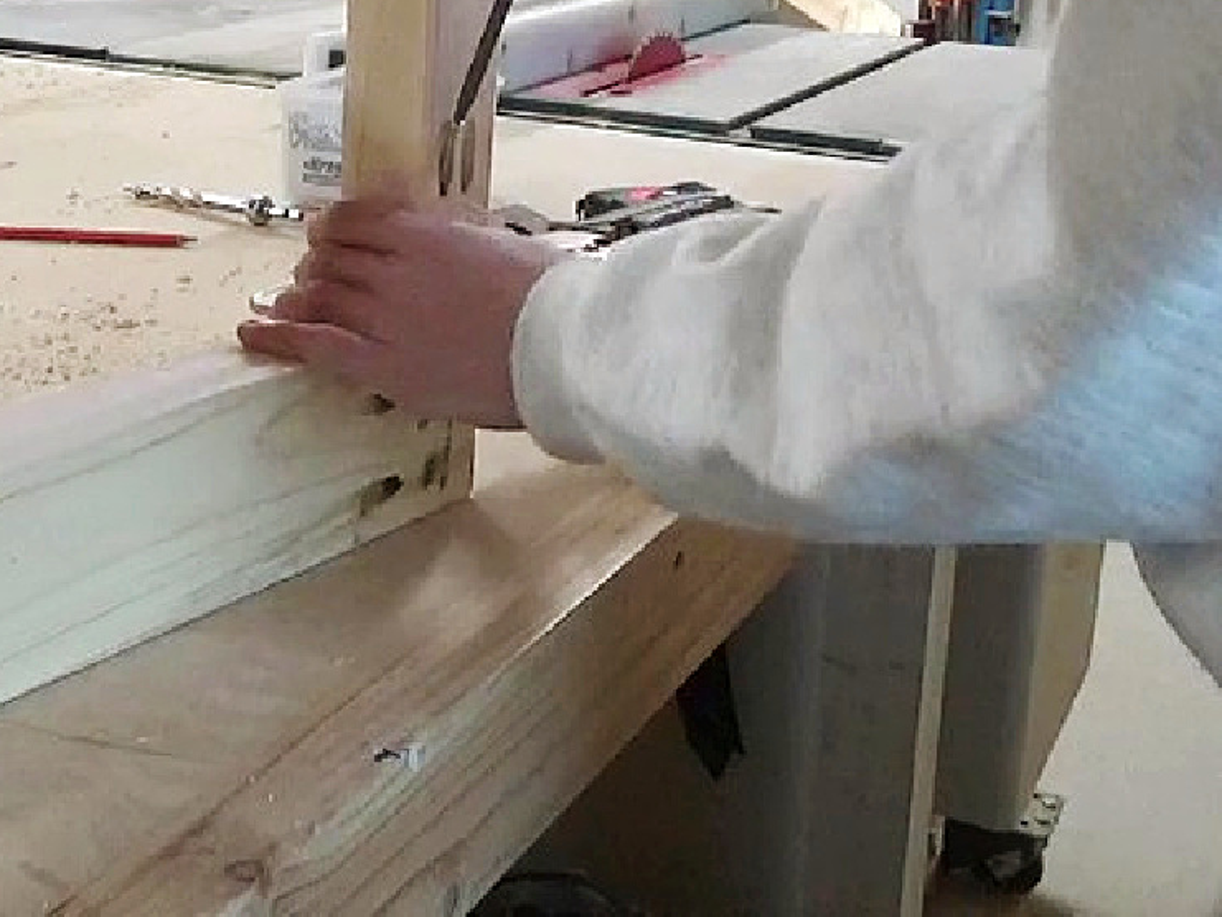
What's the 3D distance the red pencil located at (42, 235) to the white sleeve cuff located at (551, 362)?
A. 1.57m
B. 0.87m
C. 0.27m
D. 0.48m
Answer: D. 0.48m
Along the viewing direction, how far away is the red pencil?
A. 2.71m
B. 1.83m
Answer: B. 1.83m
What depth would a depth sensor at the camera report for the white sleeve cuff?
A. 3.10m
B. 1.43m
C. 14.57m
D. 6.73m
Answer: B. 1.43m
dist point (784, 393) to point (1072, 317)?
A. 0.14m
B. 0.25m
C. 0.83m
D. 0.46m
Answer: A. 0.14m
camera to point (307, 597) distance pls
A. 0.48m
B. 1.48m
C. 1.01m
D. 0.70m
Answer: B. 1.48m
